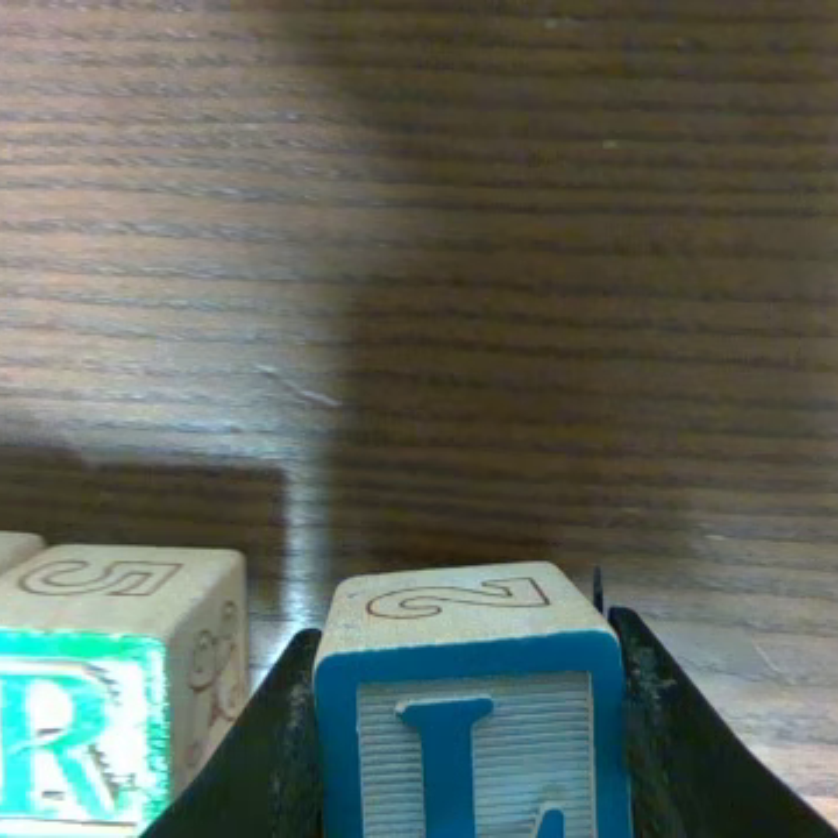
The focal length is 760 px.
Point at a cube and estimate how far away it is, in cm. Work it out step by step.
Location: (466, 664)
Edges: (315, 700), (620, 700)
Size in the image = 620 − 315 = 305 px
Actual size ≈ 3.0 cm
Depth = focal length × actual size / size in the image = 760 × 3.0 / 305 = 7.5 cm
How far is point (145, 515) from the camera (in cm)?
11.3
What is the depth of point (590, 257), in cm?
10.6
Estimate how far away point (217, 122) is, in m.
0.10
